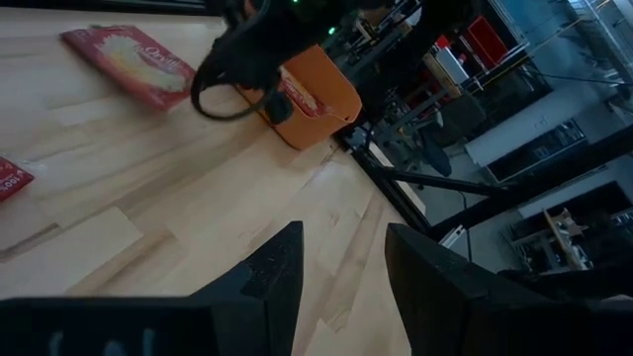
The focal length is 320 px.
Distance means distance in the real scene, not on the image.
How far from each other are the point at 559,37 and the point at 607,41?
53.2cm

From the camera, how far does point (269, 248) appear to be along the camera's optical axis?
0.082m

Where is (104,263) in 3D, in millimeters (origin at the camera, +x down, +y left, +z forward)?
(75, 195, 288)

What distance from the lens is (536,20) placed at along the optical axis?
427.7 cm

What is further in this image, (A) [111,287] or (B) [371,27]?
(B) [371,27]

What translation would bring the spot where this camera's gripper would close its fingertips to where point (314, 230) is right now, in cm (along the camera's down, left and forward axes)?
(6.4, 1.8, 42.4)

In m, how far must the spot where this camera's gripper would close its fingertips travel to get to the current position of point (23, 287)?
0.277

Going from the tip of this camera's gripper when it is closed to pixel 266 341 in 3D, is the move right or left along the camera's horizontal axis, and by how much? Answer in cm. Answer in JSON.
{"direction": "left", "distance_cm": 2.0}

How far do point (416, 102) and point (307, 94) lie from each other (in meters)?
2.903

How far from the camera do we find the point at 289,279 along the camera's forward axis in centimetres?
7.8

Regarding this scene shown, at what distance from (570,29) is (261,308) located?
5754 mm

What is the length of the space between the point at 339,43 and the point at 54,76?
129.05 inches

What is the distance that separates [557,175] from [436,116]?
2839mm

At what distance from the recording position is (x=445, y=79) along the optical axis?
274.1 cm

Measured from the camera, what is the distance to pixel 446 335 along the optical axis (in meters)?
0.066

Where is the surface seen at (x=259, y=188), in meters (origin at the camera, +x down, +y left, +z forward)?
(0.012, 0.090, 0.491)

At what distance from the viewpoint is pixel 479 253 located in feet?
13.310

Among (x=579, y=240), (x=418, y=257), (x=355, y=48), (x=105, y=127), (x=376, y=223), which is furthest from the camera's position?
(x=579, y=240)

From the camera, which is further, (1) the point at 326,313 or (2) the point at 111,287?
(1) the point at 326,313

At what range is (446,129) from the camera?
10.940 ft

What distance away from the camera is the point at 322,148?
2.314 feet

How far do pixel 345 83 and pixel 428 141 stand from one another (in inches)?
116.97

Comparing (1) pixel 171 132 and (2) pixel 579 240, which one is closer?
(1) pixel 171 132

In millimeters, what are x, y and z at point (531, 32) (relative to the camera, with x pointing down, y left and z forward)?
(-2052, -2939, 4367)

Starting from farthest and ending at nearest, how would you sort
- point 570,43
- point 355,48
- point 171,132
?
point 570,43
point 355,48
point 171,132

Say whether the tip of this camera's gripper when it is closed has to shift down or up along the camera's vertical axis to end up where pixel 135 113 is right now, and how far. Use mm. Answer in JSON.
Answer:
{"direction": "up", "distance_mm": 104}

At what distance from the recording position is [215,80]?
16.44 inches
